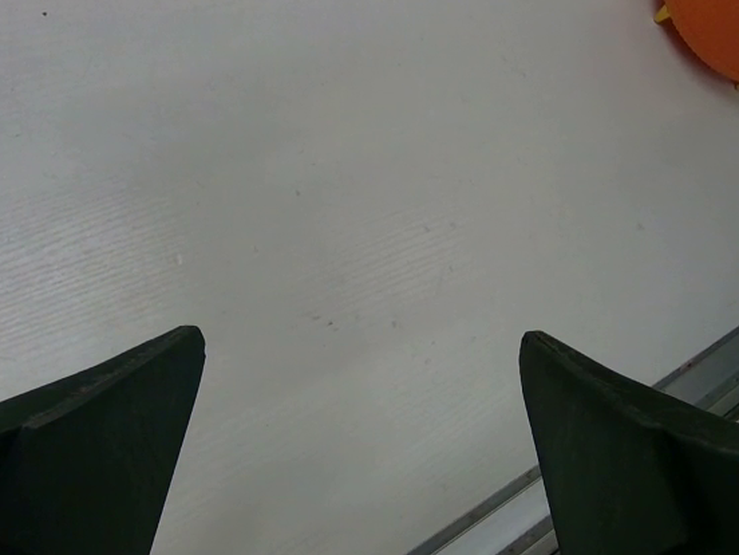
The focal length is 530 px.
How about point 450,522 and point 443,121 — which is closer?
point 450,522

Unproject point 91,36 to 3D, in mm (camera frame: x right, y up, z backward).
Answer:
(-144, 124, -270)

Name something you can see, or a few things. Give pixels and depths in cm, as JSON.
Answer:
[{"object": "bare white table", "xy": [356, 217], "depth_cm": 29.0}, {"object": "orange-red pot", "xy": [738, 10], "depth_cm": 34.6}]

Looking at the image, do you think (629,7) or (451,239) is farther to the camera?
(629,7)

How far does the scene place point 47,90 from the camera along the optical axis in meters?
0.258

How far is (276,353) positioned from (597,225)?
22.2cm

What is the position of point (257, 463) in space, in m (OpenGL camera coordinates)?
(-0.053, -0.088, -0.248)

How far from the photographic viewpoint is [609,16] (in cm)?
38.6

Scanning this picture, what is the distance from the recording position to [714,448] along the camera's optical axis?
0.066m

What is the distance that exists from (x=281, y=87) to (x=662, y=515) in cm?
27.8

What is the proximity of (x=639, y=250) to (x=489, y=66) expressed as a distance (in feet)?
0.515

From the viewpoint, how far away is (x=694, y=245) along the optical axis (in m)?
0.359

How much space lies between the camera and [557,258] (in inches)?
12.73

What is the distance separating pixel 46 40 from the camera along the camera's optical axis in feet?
0.864

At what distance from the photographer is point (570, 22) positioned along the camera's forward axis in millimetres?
373

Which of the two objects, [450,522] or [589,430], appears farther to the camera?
[450,522]

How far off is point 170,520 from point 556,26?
387 millimetres

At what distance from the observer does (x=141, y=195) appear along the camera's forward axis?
0.259 metres
